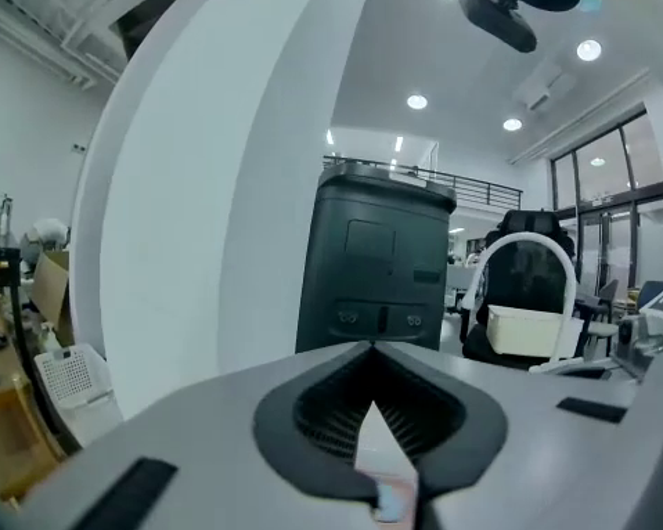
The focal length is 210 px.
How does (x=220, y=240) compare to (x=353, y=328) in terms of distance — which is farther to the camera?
(x=353, y=328)

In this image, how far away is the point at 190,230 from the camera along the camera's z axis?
166mm

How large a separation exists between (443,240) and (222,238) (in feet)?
2.325

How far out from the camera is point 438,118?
4450mm

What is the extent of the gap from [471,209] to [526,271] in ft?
18.259

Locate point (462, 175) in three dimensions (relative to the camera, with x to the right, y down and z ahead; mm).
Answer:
(3882, -2684, 5074)

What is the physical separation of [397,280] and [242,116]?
606 mm

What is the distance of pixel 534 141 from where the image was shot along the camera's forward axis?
3.717 metres

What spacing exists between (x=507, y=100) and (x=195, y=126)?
661.3cm

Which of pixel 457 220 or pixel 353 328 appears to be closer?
pixel 353 328

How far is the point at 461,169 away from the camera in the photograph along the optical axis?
199.46 inches

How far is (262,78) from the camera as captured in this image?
14.9 centimetres

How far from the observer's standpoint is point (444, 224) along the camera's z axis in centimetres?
67.2

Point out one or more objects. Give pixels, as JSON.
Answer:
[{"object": "pink dish", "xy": [395, 497]}]

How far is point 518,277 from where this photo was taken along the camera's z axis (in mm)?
879

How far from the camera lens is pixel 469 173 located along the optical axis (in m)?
5.022

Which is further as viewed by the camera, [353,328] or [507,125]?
[507,125]

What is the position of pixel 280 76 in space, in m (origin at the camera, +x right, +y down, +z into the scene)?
(-0.060, -0.184, 0.162)
